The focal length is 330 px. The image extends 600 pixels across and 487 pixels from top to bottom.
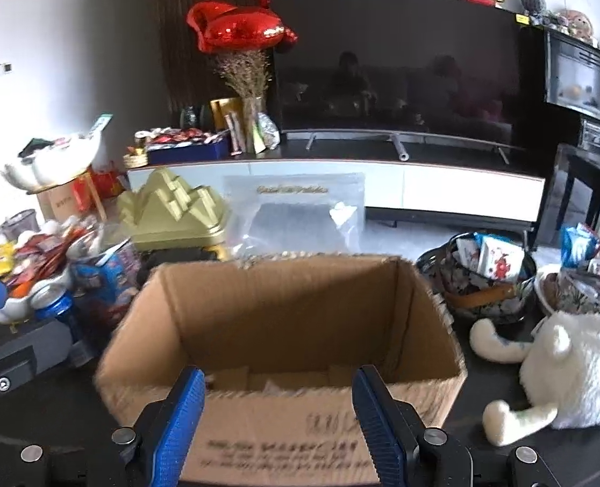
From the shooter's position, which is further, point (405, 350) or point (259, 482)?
point (405, 350)

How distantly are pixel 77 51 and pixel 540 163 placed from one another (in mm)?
3296

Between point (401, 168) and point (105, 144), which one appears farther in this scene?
point (105, 144)

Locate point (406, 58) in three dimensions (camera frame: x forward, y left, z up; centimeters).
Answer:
(129.8, -49.4, 86.1)

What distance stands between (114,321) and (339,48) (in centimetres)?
144.4

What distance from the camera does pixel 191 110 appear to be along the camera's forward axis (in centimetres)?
161.0

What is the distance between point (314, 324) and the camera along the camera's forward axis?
1.058 ft

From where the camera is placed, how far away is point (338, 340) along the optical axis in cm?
33.2

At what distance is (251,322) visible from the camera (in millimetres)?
321

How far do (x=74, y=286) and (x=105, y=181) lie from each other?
94.34 inches

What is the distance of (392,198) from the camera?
1347 mm

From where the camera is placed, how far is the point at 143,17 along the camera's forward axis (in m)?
2.719

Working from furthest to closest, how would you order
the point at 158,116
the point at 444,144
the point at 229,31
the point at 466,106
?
the point at 158,116, the point at 444,144, the point at 466,106, the point at 229,31

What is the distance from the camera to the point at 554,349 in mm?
253

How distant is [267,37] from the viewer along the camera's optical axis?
114.2 cm

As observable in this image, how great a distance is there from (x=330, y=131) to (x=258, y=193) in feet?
3.978

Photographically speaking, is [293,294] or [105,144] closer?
[293,294]

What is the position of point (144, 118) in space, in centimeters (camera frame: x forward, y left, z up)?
(302.8, 158.2, 135.1)

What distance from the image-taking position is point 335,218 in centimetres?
46.4

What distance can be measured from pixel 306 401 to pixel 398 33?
1.568 metres

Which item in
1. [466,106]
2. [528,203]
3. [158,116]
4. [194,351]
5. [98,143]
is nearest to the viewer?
[194,351]

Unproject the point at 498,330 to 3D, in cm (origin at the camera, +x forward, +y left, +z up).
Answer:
(39.0, -27.9, -11.2)

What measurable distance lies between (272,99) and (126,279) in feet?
4.380
